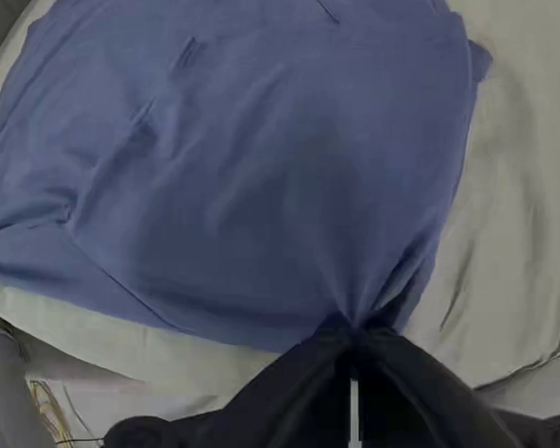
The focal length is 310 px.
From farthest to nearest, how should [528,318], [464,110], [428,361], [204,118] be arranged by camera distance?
[204,118] → [464,110] → [528,318] → [428,361]

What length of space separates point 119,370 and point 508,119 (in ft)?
0.88

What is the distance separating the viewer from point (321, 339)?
90 mm

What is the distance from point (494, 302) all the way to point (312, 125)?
120 mm

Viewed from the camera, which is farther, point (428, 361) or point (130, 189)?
point (130, 189)

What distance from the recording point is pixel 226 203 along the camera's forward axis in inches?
5.99

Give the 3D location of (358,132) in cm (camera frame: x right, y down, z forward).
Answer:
(3.7, -4.4, 13.9)

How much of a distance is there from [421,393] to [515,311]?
82 mm

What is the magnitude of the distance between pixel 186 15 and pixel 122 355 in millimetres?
241

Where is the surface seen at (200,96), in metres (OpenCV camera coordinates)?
(-0.050, -0.074, 0.172)

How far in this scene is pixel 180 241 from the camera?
0.16 m

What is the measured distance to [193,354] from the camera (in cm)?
15.3

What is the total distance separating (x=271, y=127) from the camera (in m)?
0.15

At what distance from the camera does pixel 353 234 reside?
13.0cm

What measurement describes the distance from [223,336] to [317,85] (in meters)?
0.14

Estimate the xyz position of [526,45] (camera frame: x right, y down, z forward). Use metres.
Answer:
(0.143, -0.107, 0.120)

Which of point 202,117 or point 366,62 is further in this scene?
point 202,117

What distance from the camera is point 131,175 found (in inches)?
6.92

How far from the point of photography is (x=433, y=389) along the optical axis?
6.1cm

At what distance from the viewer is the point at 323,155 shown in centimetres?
14.2

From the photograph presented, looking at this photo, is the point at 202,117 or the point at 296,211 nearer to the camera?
the point at 296,211

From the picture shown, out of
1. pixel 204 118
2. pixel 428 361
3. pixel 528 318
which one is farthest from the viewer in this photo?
pixel 204 118

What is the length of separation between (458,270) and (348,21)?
15.7 cm
